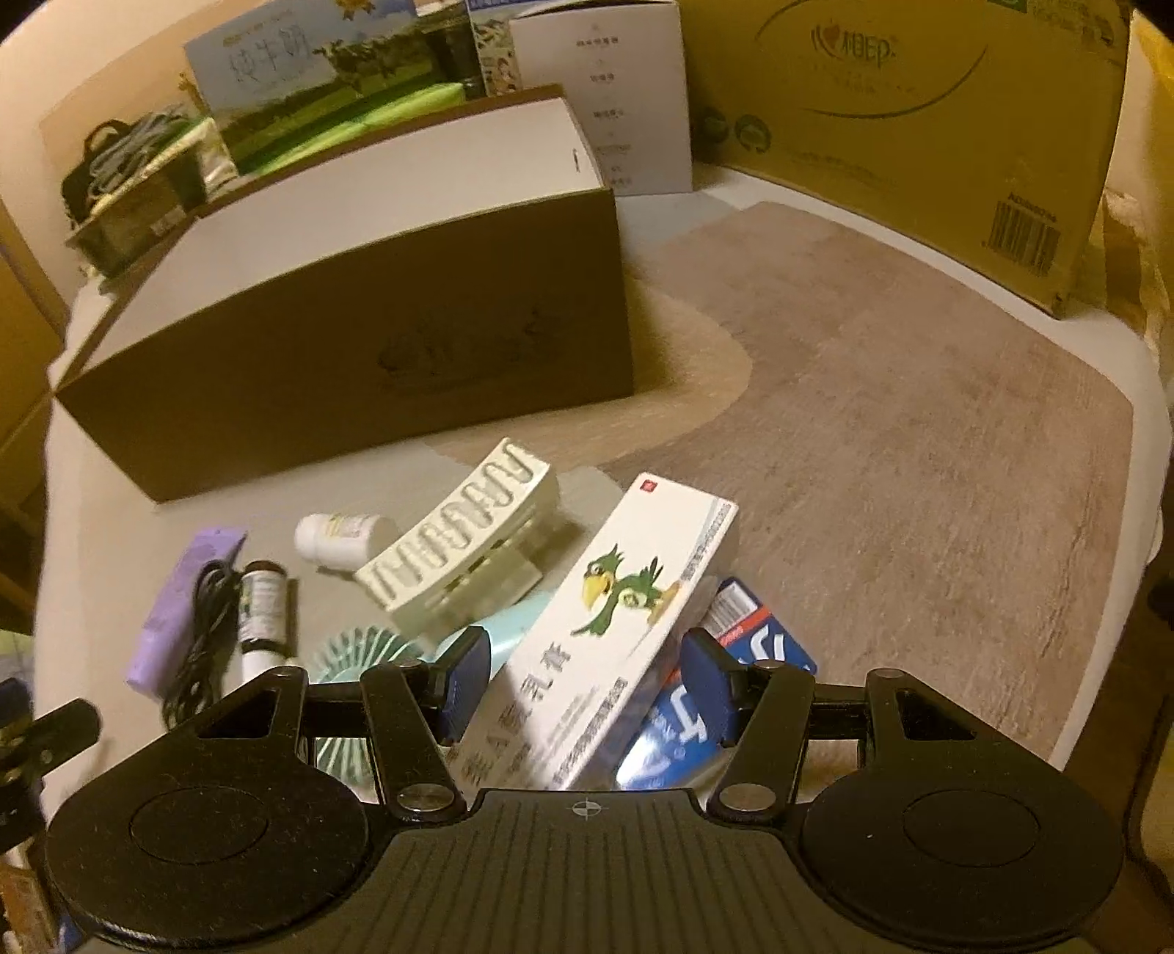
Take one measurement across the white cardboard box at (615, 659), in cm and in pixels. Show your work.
Physical size ≈ 4.4 cm
Opposite edges: (540, 615), (661, 687)
Size in pixels = sqrt((661 - 540)^2 + (687 - 615)^2) = 141 px
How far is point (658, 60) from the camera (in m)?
0.322
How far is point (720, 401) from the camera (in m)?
0.281
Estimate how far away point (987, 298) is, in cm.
30.7
